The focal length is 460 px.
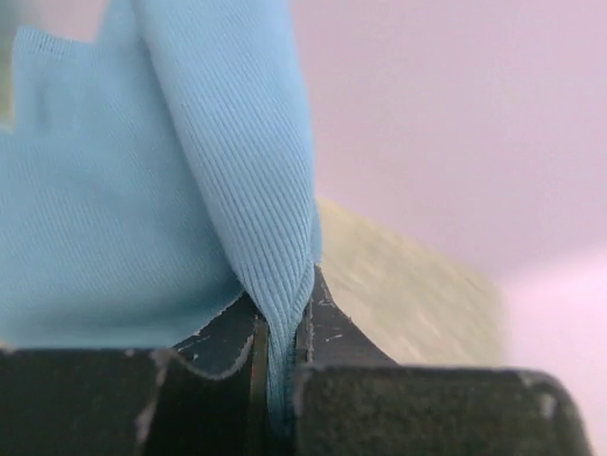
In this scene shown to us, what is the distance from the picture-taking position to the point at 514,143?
21.44 inches

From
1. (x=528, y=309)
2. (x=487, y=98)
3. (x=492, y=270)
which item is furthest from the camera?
(x=528, y=309)

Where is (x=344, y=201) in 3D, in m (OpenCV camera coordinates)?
(0.065, -0.042, 0.720)

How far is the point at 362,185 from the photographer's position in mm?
674

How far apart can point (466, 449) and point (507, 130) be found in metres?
0.56

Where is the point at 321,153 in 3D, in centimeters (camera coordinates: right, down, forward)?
(2.5, -10.1, 62.3)

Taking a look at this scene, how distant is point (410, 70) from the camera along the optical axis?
477mm

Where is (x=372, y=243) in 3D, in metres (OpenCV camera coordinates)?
(0.116, 0.026, 0.762)

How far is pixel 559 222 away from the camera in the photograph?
675 millimetres

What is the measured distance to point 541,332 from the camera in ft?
2.84

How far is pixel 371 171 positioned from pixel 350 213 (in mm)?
122

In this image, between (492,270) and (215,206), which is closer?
(215,206)

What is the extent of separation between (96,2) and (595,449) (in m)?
0.93

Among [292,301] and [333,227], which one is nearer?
[292,301]

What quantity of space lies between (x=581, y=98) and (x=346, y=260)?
383 mm

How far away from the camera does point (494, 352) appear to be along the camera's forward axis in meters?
0.87

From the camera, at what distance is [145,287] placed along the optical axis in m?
0.15

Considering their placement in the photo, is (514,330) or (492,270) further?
(514,330)

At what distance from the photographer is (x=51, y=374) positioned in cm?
3.4

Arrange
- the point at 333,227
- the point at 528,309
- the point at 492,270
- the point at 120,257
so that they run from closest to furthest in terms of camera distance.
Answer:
the point at 120,257, the point at 333,227, the point at 492,270, the point at 528,309

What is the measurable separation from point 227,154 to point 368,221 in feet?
2.13

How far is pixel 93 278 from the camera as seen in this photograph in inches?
5.82
